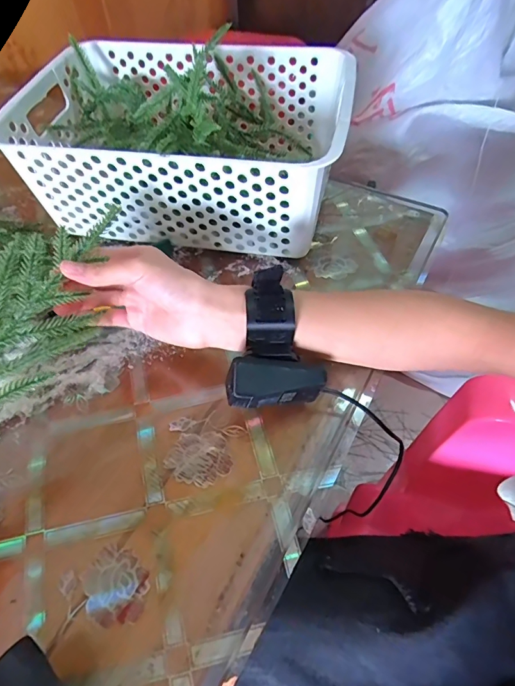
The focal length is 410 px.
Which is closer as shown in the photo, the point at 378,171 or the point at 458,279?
the point at 378,171

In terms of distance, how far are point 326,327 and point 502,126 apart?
541mm

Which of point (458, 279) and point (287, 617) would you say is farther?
point (458, 279)

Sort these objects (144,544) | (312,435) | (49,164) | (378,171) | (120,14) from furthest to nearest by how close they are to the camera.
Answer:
1. (120,14)
2. (378,171)
3. (49,164)
4. (312,435)
5. (144,544)

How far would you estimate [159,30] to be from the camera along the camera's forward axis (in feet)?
3.07

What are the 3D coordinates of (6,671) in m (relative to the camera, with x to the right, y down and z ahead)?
(-0.123, 0.161, 0.203)

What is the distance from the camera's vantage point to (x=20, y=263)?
27.5 cm

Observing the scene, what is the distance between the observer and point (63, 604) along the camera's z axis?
0.854 ft

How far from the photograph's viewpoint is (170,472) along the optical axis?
0.30 m

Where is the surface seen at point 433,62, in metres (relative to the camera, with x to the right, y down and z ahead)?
(0.248, -0.394, 0.563)

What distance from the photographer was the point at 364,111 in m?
0.64

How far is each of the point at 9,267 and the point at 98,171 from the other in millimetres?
125

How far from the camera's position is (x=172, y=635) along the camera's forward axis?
24.9 centimetres

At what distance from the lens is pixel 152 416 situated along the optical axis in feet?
1.08

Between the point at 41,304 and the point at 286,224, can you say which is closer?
the point at 41,304

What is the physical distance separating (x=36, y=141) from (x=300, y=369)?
0.34 metres

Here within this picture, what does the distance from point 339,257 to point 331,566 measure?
0.934 feet

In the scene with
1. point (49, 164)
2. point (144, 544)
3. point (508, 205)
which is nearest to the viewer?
point (144, 544)

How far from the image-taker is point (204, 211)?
365 millimetres

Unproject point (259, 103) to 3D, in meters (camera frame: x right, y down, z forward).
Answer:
(0.002, -0.265, 0.447)

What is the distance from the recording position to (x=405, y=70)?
57.4 cm

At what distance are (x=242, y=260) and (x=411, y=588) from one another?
325mm

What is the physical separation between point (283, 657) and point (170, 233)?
1.230 feet
